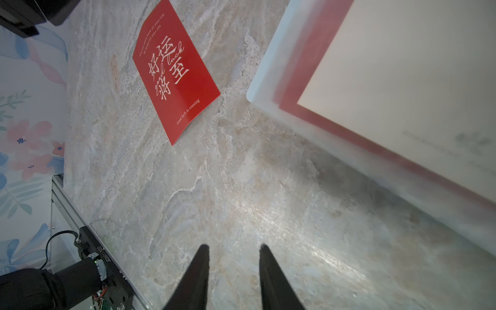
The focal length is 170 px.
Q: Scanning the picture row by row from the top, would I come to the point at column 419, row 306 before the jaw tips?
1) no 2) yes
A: 1) no
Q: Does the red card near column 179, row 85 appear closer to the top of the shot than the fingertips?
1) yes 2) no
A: 1) yes
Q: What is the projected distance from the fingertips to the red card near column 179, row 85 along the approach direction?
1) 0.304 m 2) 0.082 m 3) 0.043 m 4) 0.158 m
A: 4) 0.158 m
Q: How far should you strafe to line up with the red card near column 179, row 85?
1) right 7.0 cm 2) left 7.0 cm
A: 2) left 7.0 cm
